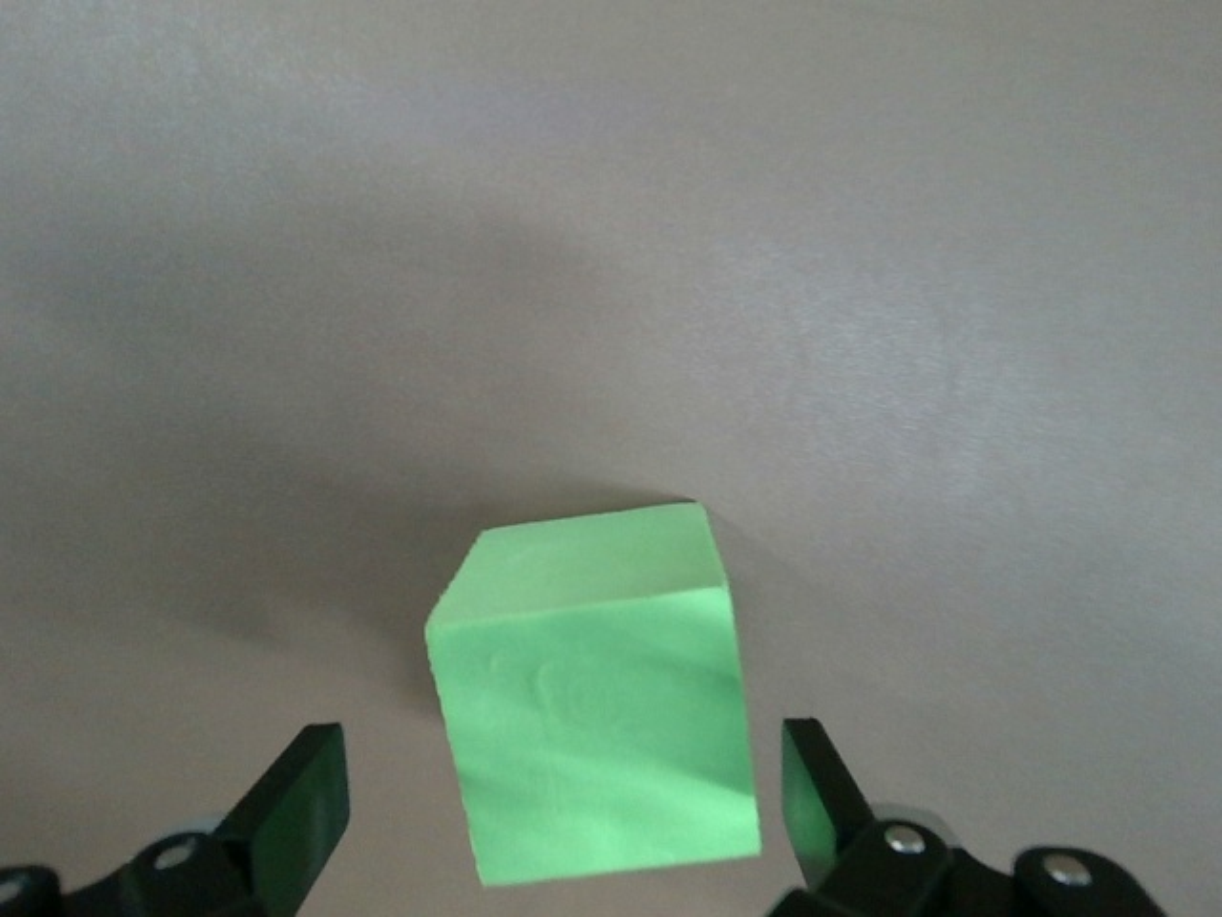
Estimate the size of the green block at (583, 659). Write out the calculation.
Real size ≈ 7.7 cm
Edge pixels: (565, 520), (612, 869)
Size in pixels = √((612 − 565)² + (869 − 520)²) = 352 px
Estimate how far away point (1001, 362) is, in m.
0.19
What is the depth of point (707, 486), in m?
0.19
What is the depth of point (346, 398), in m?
0.19
